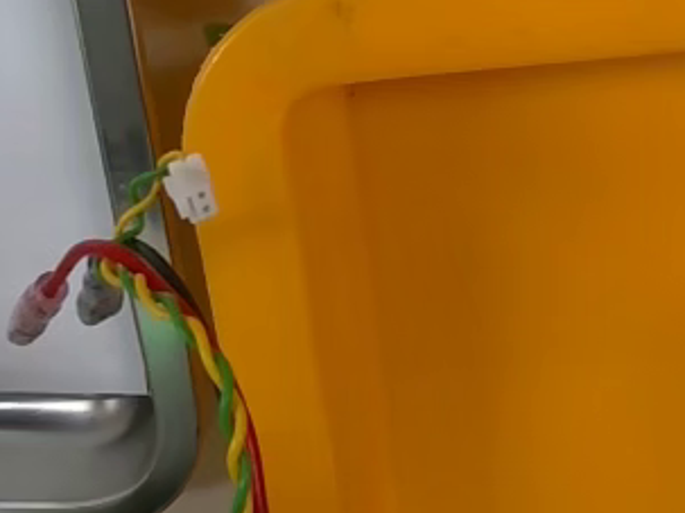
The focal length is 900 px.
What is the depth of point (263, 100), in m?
0.136
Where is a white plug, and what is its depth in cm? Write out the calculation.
Pixel: (188, 188)
Opposite edges: (180, 154), (197, 224)
Apparent span = √((197 − 180)² + (224 − 154)²) = 72 px
Physical span ≈ 1.1 cm
Depth = focal length × physical span ÷ apparent span = 900 × 1.1 ÷ 72 = 13.8 cm
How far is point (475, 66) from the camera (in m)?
0.130
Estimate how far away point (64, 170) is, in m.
0.217
